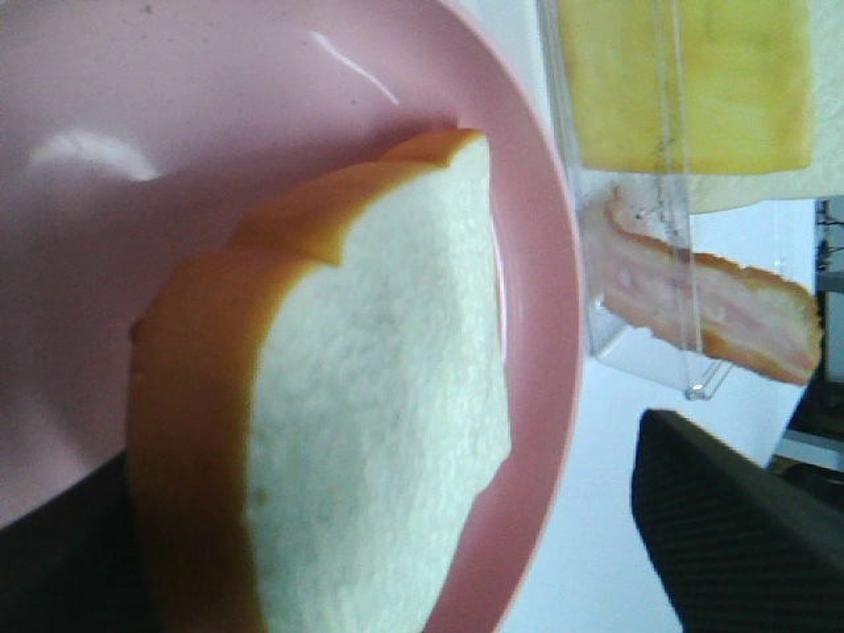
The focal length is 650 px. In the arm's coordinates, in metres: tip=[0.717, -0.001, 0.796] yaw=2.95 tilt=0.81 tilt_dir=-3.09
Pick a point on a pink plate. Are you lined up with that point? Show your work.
Pink plate: at (153, 118)
Where the gripper would land if lowered vertically: (244, 382)
Error right in the picture: about -0.019 m
Error up in the picture: about 0.061 m
Picture right, in the arm's axes = (cos(yaw), sin(yaw)) = (cos(2.95), sin(2.95)) = (-0.982, 0.190)
Picture up, in the arm's axes = (-sin(yaw), cos(yaw)) = (-0.190, -0.982)
Move = error right * picture right + error up * picture up = -0.019 * (-0.982, 0.190) + 0.061 * (-0.190, -0.982) = (0.007, -0.064) m
Goal = tip + move = (0.717, -0.001) + (0.007, -0.064) = (0.724, -0.065) m
Distance to move = sqrt(0.007^2 + (-0.064)^2) = 0.064 m
Lined up (within 0.02 m)? 0.064 >= 0.02, so no
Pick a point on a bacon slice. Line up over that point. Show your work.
Bacon slice: at (757, 317)
Where the gripper would land if lowered vertically: (244, 382)
Error right in the picture: about 0.167 m
Error up in the picture: about 0.003 m
Picture right, in the arm's axes = (cos(yaw), sin(yaw)) = (cos(2.95), sin(2.95)) = (-0.982, 0.190)
Picture up, in the arm's axes = (-sin(yaw), cos(yaw)) = (-0.190, -0.982)
Move = error right * picture right + error up * picture up = 0.167 * (-0.982, 0.190) + 0.003 * (-0.190, -0.982) = (-0.165, 0.029) m
Goal = tip + move = (0.717, -0.001) + (-0.165, 0.029) = (0.552, 0.028) m
Distance to move = sqrt((-0.165)^2 + 0.029^2) = 0.168 m
Lined up to begin with (within 0.02 m)? 0.168 >= 0.02, so no
